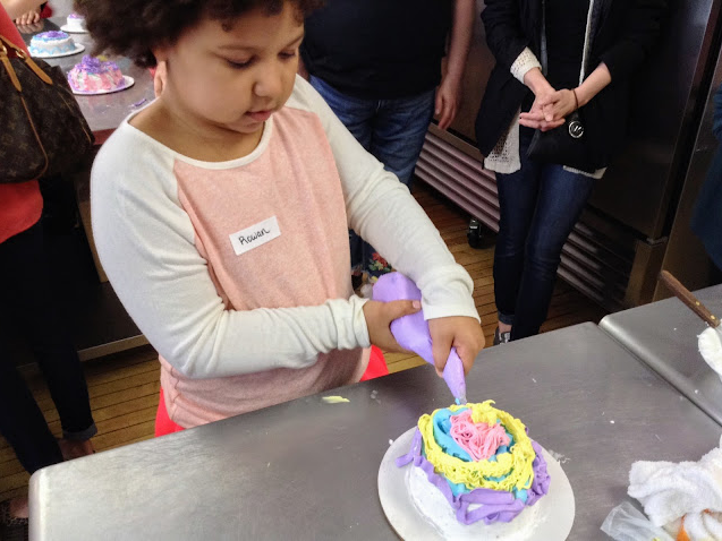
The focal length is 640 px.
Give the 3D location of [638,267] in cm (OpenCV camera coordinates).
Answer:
(90, -1, 205)

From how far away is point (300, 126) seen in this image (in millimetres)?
946

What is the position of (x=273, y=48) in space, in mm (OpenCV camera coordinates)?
(-101, -259, 739)

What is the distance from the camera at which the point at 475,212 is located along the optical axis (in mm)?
2791

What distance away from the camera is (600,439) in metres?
0.81

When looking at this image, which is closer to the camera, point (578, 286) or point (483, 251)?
point (578, 286)

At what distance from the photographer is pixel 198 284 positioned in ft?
2.70

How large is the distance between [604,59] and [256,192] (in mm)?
1120

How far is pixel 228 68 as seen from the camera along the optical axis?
0.73 meters

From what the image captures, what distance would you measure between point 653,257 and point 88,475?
5.86 ft

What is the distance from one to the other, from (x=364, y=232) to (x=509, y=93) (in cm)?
92

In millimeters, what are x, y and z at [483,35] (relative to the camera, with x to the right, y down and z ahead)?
(430, -827, 2235)

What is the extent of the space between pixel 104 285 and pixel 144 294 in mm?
1527

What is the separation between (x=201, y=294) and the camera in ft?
2.71

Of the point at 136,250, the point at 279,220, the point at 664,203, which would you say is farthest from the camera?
the point at 664,203

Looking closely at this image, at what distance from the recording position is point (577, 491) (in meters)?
0.75

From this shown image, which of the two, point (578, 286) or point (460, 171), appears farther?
point (460, 171)

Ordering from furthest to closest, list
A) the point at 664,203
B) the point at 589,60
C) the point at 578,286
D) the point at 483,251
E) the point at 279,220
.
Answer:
the point at 483,251 > the point at 578,286 > the point at 664,203 > the point at 589,60 > the point at 279,220

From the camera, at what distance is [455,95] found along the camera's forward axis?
6.59 ft

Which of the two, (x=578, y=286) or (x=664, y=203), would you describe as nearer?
(x=664, y=203)

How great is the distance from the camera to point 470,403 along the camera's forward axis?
0.80 metres

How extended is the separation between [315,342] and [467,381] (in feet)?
0.74

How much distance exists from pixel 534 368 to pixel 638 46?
108 centimetres
